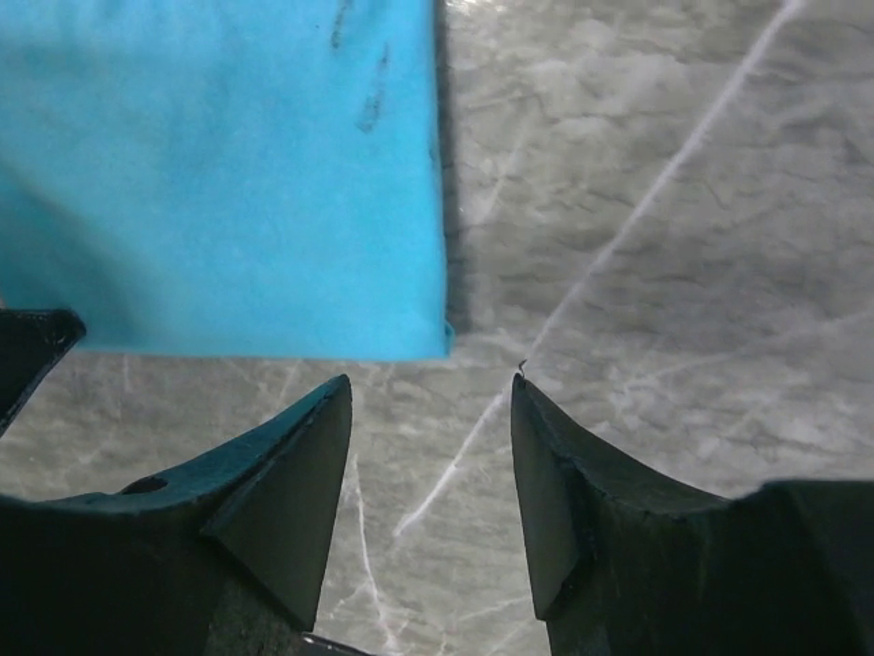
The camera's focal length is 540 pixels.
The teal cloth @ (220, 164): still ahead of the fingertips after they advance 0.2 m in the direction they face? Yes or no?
no
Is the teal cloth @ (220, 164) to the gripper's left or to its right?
Left, judging by the image.
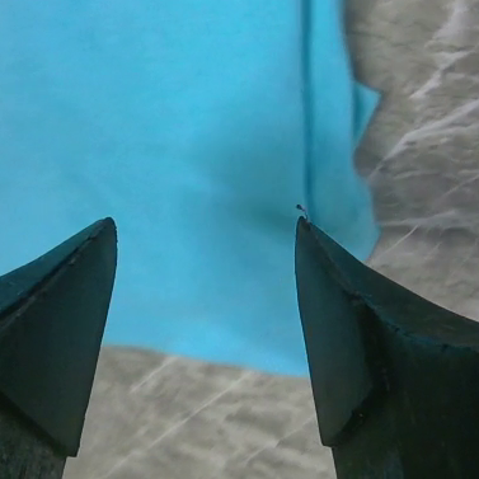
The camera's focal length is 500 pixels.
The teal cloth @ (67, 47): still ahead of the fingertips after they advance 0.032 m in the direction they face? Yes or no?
yes
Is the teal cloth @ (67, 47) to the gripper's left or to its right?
Left, judging by the image.
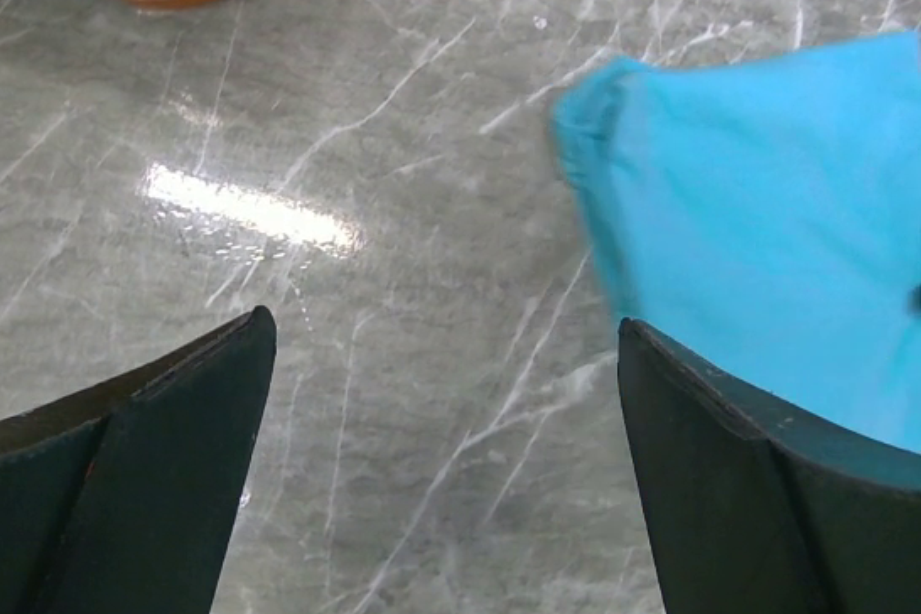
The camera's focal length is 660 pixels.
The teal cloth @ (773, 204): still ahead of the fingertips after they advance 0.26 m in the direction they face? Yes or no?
no
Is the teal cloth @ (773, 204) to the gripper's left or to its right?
Right, judging by the image.
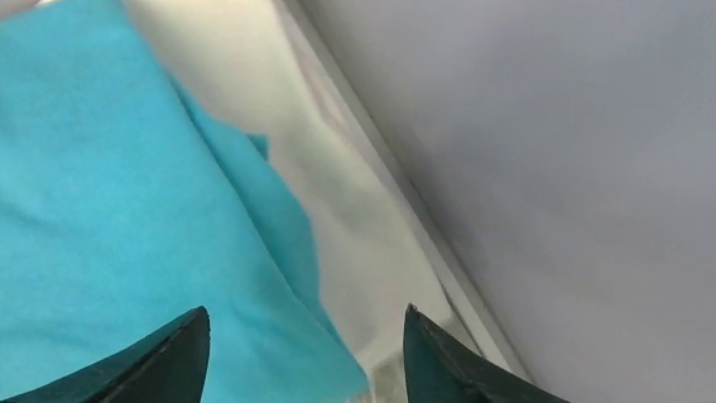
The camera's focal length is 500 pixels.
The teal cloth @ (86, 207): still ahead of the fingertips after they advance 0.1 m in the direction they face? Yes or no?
no
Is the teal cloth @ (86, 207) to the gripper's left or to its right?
Left, judging by the image.
